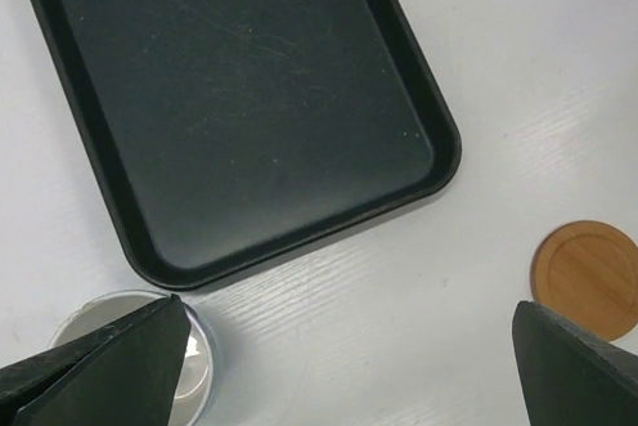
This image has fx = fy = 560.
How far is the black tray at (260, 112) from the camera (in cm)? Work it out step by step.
True span ≈ 24.0 cm
Edge pixels: (75, 120), (396, 1)
Span in pixels = √((396 − 75)² + (120 − 1)²) = 342 px
Depth = focal length × true span / span in pixels = 560 × 24.0 / 342 = 39.3 cm
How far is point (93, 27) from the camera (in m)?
0.402
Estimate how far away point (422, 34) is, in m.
0.429
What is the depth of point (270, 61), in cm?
41.3
